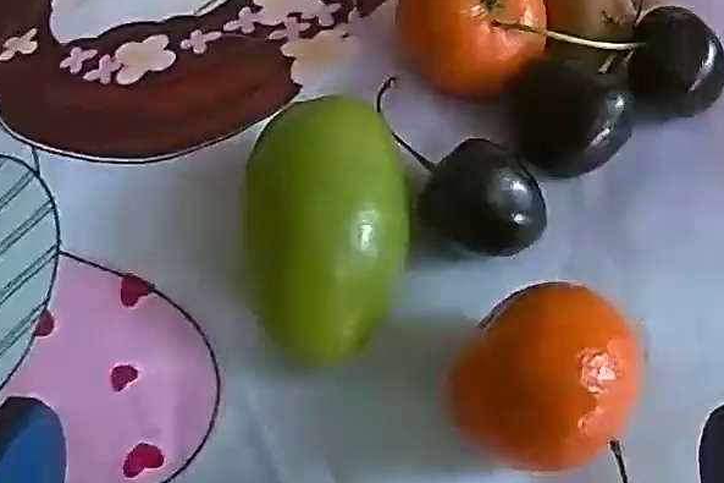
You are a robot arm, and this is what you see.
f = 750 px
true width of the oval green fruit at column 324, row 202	3.3 centimetres
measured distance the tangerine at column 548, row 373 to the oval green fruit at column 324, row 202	5.3 centimetres
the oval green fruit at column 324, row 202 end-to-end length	5.4 centimetres
